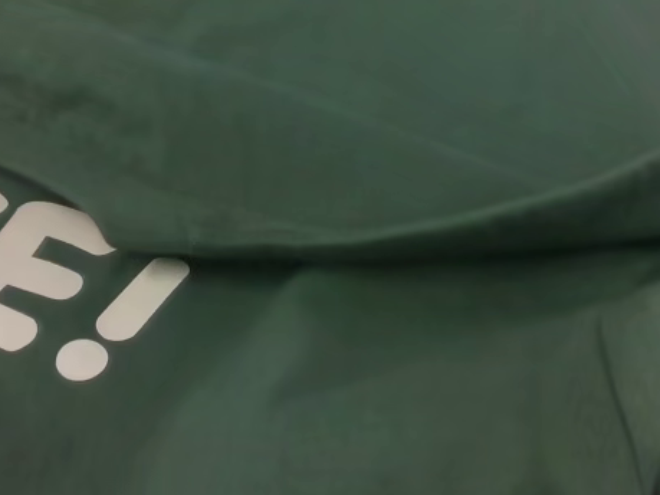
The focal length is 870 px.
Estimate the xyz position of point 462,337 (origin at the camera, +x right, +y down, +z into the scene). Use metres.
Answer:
(0.037, 0.025, 0.245)

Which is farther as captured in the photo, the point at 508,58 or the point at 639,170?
the point at 508,58

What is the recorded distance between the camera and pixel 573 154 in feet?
1.017

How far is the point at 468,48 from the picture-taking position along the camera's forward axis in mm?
351

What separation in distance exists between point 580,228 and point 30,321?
159 millimetres

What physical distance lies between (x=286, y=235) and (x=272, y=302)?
0.027 m

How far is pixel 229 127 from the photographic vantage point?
30.6 centimetres

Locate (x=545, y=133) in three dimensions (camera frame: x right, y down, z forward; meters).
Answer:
(0.077, -0.041, 0.318)

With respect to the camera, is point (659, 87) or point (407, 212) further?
point (659, 87)

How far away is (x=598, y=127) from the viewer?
322 millimetres

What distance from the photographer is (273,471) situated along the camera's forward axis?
0.210 metres

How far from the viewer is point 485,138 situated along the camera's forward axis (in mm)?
314

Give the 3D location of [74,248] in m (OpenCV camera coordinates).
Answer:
(-0.078, 0.000, 0.262)

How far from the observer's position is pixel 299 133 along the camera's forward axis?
1.008 ft

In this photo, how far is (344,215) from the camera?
0.921 ft

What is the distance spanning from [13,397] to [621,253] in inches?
7.05

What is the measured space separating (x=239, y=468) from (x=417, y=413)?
48 mm

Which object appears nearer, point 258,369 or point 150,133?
point 258,369

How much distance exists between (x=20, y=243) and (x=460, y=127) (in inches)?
6.18

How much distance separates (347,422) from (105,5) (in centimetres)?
21.4

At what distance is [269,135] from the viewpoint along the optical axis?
0.305 m

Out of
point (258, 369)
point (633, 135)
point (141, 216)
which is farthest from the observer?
point (633, 135)

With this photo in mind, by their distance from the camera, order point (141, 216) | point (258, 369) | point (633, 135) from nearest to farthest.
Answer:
point (258, 369), point (141, 216), point (633, 135)
